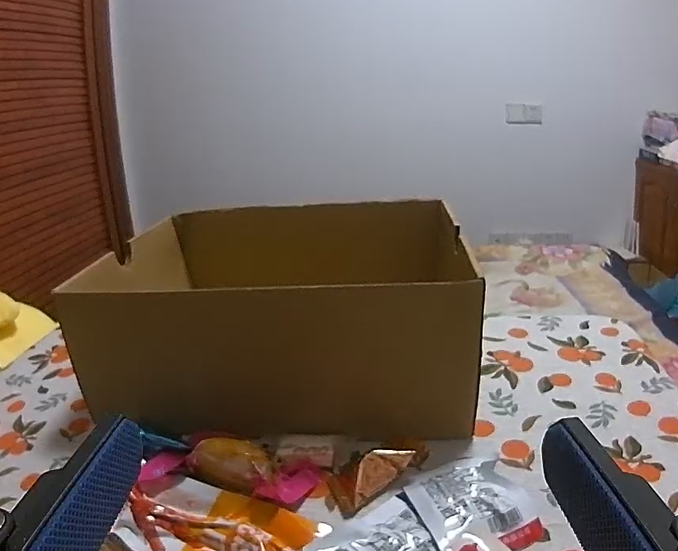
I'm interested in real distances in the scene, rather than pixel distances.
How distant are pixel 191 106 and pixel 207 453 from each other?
221.8 cm

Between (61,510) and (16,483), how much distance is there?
316mm

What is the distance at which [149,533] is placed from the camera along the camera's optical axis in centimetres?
24.2

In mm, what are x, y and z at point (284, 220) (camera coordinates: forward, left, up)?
(525, 58, 59)

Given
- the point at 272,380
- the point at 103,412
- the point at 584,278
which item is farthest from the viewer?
the point at 584,278

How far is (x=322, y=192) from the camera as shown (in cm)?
227.9

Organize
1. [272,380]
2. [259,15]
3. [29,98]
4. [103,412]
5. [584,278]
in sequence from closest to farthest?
[272,380]
[103,412]
[29,98]
[584,278]
[259,15]

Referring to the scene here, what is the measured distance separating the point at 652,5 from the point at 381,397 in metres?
2.458

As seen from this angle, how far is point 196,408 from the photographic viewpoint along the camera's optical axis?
1.113 ft

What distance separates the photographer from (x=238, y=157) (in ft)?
7.417

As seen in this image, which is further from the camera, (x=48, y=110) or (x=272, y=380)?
(x=48, y=110)

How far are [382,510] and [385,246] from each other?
308 mm

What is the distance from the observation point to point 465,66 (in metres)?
1.993

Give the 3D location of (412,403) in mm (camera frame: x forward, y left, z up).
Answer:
(321, -50, -86)

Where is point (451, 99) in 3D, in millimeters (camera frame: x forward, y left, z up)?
(2056, -505, 788)

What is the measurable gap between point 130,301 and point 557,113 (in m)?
2.186

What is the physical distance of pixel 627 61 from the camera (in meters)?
1.854

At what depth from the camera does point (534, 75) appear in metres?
1.960

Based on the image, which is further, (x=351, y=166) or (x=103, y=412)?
(x=351, y=166)

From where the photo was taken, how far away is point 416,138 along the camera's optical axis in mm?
2140

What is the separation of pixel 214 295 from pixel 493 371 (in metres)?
0.253

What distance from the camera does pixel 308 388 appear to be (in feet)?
1.057

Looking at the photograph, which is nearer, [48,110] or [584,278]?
[48,110]
